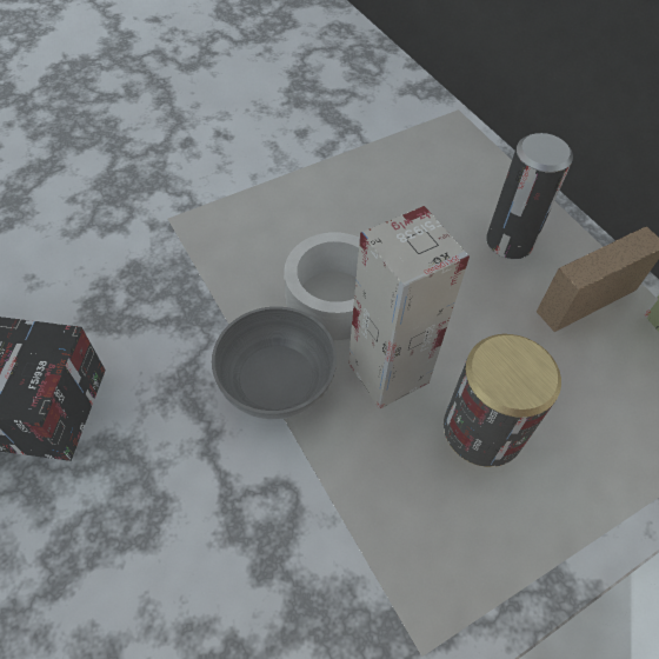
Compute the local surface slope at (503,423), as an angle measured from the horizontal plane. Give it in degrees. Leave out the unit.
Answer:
90
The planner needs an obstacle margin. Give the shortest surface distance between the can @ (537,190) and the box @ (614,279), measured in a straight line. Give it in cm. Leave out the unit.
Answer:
6.2
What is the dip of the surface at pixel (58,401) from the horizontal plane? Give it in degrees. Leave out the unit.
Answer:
90
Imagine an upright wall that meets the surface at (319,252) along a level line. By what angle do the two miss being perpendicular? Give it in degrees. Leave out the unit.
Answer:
90
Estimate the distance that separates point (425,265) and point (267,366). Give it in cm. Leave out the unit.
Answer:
22.1
